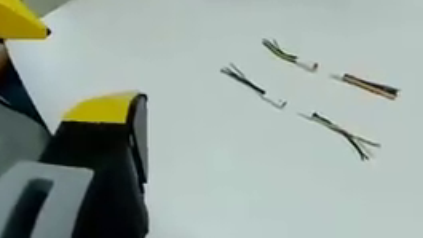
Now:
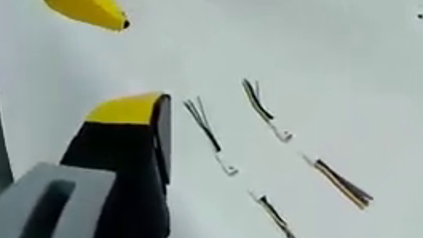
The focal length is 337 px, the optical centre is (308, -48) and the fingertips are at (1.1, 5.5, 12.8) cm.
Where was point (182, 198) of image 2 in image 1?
[249, 137]
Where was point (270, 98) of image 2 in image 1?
[288, 45]
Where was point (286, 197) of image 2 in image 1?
[332, 108]
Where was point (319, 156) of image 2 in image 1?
[345, 72]
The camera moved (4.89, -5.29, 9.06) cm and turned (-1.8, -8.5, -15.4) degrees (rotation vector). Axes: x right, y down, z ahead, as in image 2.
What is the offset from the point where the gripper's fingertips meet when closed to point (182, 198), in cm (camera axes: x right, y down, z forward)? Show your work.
In image 1: (249, 137)
Lens distortion: too large to triangulate
Depth ~ 21.9 cm
Right of the camera ~ -10.9 cm
Down from the camera ~ 21.3 cm
Offset = (right, down, depth) - fingertips = (-10.9, 21.3, 21.9) - (1.1, 5.5, 12.8) = (-12.0, 15.8, 9.1) cm
Between the fingers? no
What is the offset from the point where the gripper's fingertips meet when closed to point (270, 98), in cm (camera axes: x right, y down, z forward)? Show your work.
In image 1: (288, 45)
Lens distortion: too large to triangulate
Depth ~ 34.2 cm
Right of the camera ~ -4.1 cm
Down from the camera ~ 15.9 cm
Offset = (right, down, depth) - fingertips = (-4.1, 15.9, 34.2) - (1.1, 5.5, 12.8) = (-5.2, 10.4, 21.4) cm
Between the fingers? no
